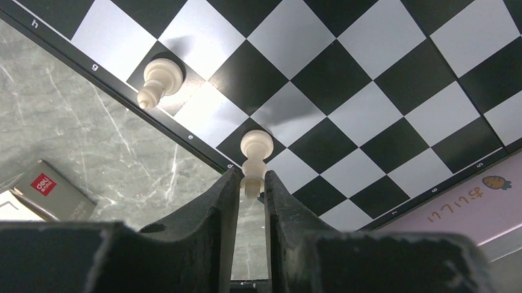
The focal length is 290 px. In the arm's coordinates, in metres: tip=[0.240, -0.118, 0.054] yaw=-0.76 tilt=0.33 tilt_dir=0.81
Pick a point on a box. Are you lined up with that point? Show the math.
Box: at (41, 198)
Going straight down, the gripper lands at: (252, 165)
Gap right in the image ≈ -0.147 m
Gap up in the image ≈ -0.047 m
Image right, in the arm's axes = (cos(yaw), sin(yaw)) = (cos(-0.76), sin(-0.76)) = (0.725, -0.689)
Image up, in the arm's axes = (-sin(yaw), cos(yaw)) = (0.689, 0.725)
Move = gap right × image right + gap up × image up = -0.147 × (0.725, -0.689) + (-0.047) × (0.689, 0.725) = (-0.139, 0.067) m
Goal = tip + move = (0.240, -0.118) + (-0.139, 0.067) = (0.101, -0.051) m
Length of the move = √((-0.139)² + 0.067²) = 0.154 m
Lined up (within 0.02 m)? 0.154 ≥ 0.02, so no
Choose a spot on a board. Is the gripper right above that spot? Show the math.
Board: at (387, 70)
Going straight down, the gripper lands at: (252, 165)
Gap right in the image ≈ 0.070 m
Gap up in the image ≈ 0.043 m
Image right, in the arm's axes = (cos(yaw), sin(yaw)) = (cos(-0.76), sin(-0.76)) = (0.725, -0.689)
Image up, in the arm's axes = (-sin(yaw), cos(yaw)) = (0.689, 0.725)
Move = gap right × image right + gap up × image up = 0.070 × (0.725, -0.689) + 0.043 × (0.689, 0.725) = (0.080, -0.017) m
Goal = tip + move = (0.240, -0.118) + (0.080, -0.017) = (0.320, -0.135) m
Length of the move = √(0.080² + (-0.017)²) = 0.082 m
Lined up (within 0.02 m)? 0.082 ≥ 0.02, so no
